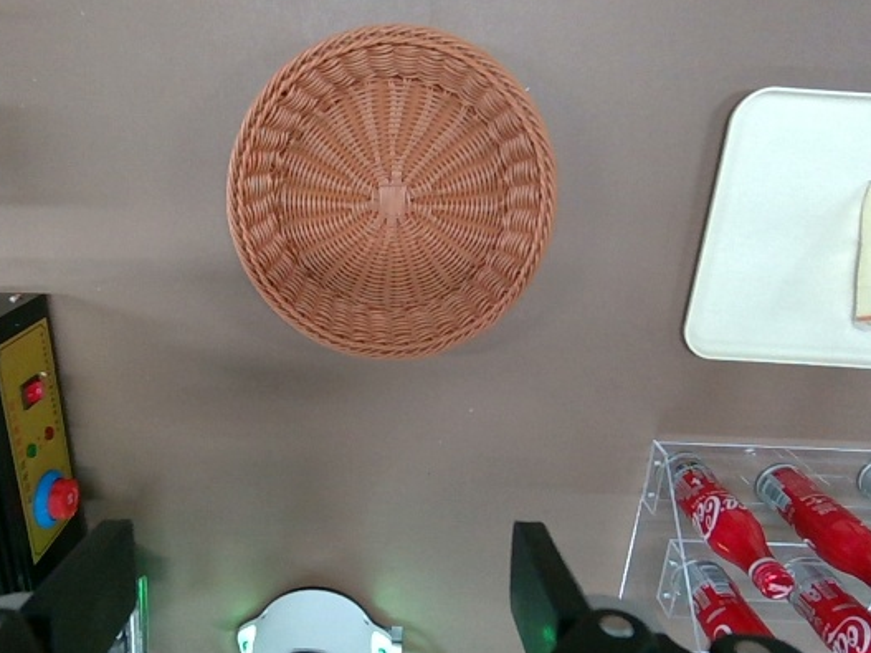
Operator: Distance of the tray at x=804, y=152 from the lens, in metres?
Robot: 0.603 metres, roughly.
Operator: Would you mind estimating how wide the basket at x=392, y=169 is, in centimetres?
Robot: 28.9 centimetres
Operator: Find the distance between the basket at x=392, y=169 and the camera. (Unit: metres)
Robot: It's 0.604 metres away.
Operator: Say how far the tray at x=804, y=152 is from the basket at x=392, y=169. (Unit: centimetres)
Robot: My estimate is 39.0 centimetres.
